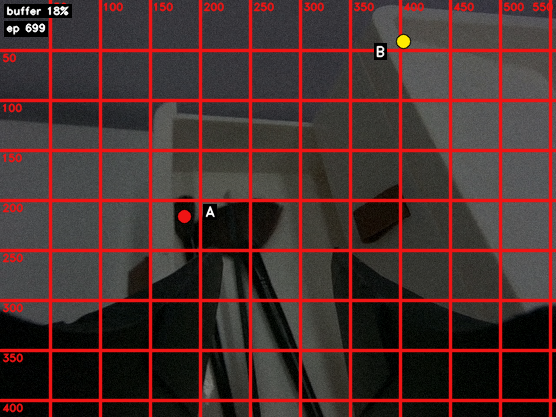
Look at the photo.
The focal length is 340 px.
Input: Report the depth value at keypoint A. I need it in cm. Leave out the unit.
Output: 27
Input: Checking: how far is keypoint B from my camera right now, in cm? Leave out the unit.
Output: 21
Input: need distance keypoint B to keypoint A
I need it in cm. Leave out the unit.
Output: 20
